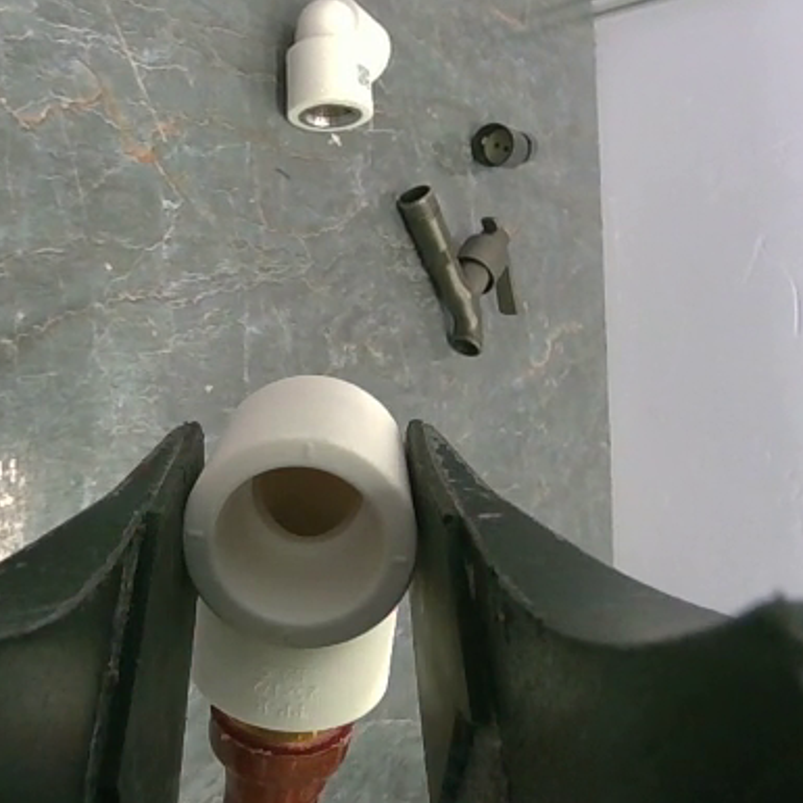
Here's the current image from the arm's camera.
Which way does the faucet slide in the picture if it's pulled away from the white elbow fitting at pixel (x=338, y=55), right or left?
right
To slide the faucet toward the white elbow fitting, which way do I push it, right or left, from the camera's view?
left
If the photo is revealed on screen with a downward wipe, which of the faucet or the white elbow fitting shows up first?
the white elbow fitting
